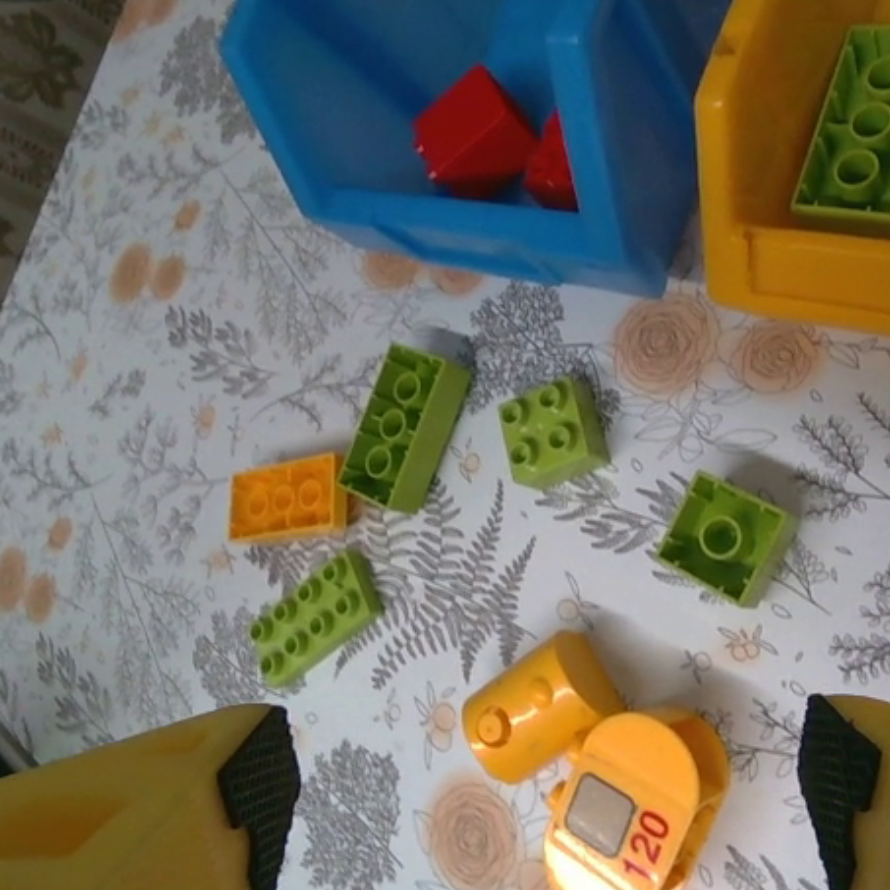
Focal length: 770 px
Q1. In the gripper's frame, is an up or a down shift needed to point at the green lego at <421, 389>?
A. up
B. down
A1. B. down

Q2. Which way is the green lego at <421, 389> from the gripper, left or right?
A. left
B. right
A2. A. left

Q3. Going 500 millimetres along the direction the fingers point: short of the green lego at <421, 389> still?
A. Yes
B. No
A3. B. No

